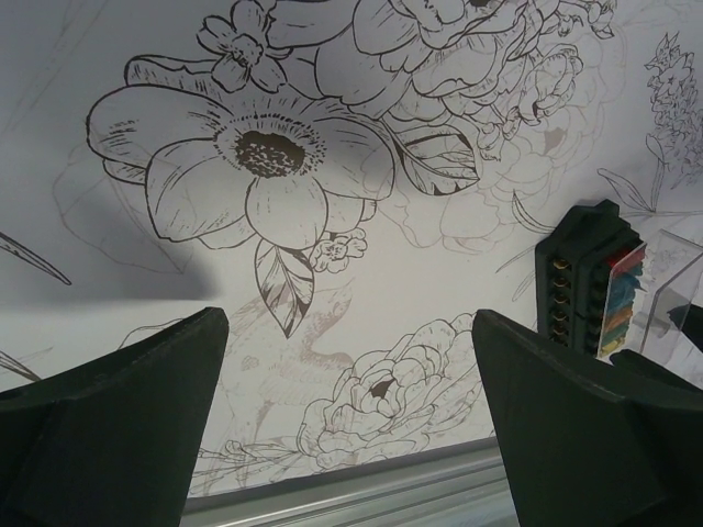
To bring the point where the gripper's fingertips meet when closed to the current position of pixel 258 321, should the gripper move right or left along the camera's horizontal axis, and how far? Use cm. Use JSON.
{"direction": "left", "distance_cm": 3.2}

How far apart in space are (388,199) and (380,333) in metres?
0.075

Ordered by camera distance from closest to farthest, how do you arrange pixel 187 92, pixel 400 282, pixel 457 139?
pixel 187 92, pixel 457 139, pixel 400 282

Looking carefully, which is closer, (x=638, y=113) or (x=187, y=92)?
(x=187, y=92)

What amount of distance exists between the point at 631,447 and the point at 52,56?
14.2cm

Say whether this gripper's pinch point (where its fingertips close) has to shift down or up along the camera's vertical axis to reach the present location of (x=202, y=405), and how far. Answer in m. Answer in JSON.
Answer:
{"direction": "down", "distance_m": 0.025}

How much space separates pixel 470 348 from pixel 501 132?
13.6cm

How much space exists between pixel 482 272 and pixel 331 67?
5.31 inches

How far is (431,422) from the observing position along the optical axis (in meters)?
0.293

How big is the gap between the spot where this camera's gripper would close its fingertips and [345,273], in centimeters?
3.4

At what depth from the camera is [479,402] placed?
30.9 centimetres

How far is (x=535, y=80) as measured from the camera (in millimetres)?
168

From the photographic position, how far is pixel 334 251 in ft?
0.564

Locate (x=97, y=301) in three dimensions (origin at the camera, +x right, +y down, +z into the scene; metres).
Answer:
(-0.083, 0.012, 0.139)

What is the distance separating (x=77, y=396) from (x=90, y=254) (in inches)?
2.75

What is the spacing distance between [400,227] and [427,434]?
0.601 ft

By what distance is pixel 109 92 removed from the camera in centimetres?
10.9

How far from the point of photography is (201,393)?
0.422ft

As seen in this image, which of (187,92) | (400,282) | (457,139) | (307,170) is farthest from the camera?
(400,282)

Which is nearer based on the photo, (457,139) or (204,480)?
(457,139)

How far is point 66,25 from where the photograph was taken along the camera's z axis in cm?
9.9

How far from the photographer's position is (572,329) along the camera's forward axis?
0.259 m

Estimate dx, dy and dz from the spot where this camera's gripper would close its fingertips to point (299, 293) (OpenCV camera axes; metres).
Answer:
(-0.015, -0.006, 0.026)

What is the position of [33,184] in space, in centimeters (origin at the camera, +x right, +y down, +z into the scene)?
(-8.5, -2.1, 11.3)

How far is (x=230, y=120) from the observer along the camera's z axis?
126 millimetres

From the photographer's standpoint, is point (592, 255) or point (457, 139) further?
point (592, 255)

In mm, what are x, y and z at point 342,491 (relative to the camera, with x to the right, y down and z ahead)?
(-7, 155, 293)
